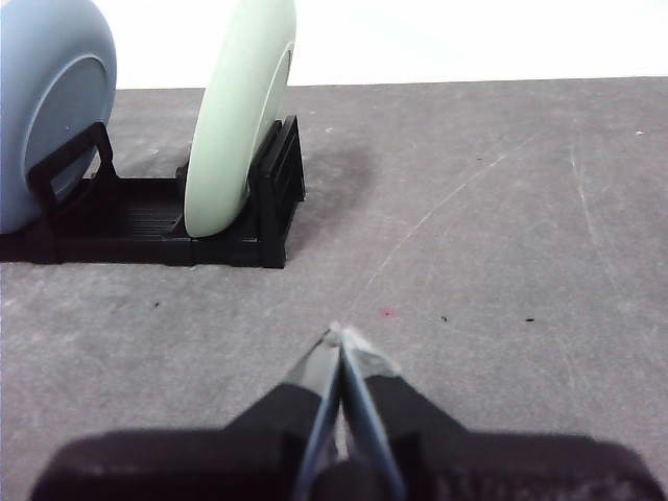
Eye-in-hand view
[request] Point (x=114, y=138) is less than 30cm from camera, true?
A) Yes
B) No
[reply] B)
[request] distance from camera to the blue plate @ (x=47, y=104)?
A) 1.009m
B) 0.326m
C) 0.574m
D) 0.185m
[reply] B)
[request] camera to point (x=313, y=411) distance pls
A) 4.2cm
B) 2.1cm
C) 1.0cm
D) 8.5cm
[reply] D)
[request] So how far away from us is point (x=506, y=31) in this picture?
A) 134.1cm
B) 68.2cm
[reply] B)
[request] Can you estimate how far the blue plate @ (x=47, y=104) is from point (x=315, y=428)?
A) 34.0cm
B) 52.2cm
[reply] A)
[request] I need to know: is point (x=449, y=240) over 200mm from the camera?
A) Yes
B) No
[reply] A)
